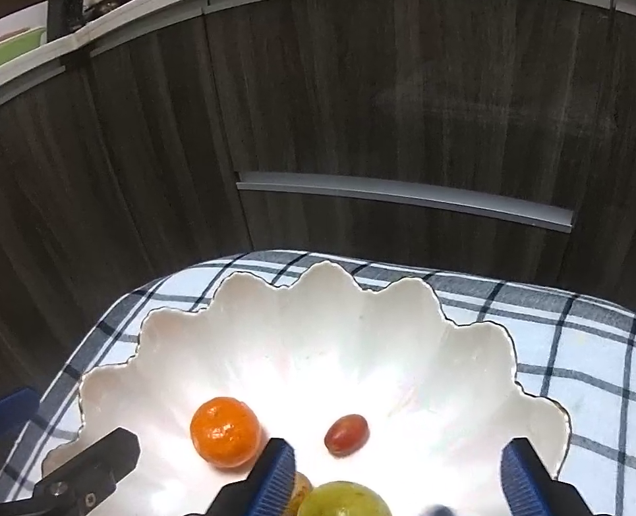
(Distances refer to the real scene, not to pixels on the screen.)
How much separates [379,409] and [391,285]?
0.264ft

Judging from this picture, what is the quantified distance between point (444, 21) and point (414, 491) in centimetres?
52.1

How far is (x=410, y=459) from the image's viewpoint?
21.5 centimetres

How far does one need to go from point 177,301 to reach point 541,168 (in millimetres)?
489

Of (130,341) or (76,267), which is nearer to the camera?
(130,341)

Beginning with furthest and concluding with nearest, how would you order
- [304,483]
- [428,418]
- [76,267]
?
[76,267] > [428,418] > [304,483]

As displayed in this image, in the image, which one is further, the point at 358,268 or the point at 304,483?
the point at 358,268

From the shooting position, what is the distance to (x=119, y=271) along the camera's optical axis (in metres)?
0.972

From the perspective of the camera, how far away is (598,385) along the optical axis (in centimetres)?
22.8

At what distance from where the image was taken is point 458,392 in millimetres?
218

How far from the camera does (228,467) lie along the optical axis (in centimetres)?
21.8

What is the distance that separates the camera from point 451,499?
0.186 metres

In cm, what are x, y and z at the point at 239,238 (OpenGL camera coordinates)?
(-16.7, 4.4, -85.5)

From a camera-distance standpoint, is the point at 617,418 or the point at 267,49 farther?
the point at 267,49

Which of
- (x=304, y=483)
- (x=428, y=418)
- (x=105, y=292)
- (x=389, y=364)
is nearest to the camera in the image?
(x=304, y=483)

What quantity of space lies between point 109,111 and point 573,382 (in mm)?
962

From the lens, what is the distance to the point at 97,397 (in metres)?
0.222

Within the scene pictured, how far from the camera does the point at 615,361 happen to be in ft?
0.785

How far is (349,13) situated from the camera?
494mm

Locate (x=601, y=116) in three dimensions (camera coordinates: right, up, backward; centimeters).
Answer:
(34.9, 20.7, -41.3)

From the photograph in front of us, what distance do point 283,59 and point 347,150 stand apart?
0.182 m

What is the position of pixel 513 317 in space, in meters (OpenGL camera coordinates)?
(0.155, -0.044, -0.294)

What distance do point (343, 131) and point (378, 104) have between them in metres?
0.075
